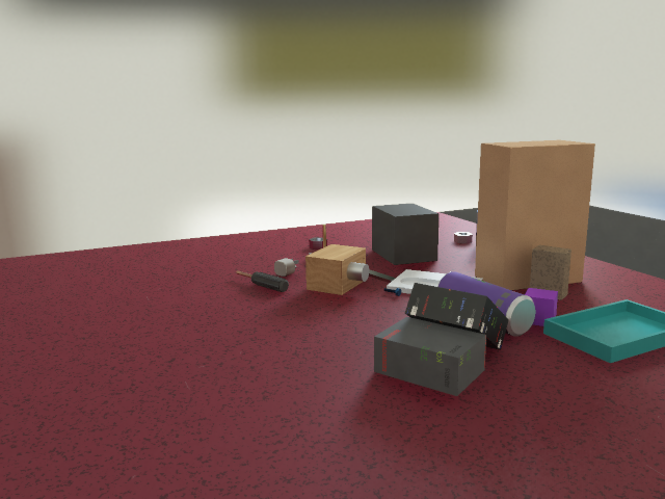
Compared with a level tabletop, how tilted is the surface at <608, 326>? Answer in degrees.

roughly 0 degrees

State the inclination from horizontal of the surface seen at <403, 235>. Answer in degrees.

roughly 90 degrees

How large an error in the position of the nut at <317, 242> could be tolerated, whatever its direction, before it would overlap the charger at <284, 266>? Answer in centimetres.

roughly 14.5 centimeters

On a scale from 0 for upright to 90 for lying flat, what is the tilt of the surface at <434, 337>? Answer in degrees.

roughly 90 degrees

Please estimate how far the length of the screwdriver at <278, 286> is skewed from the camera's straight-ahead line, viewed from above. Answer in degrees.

roughly 47 degrees

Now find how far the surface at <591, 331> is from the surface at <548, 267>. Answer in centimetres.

roughly 14.7 centimeters

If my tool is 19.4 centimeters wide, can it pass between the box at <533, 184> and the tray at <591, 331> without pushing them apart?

no

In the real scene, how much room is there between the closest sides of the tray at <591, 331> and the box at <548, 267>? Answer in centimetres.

roughly 7.7 centimeters

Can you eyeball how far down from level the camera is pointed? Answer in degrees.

roughly 15 degrees

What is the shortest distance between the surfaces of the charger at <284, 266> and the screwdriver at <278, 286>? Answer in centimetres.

roughly 4.4 centimeters

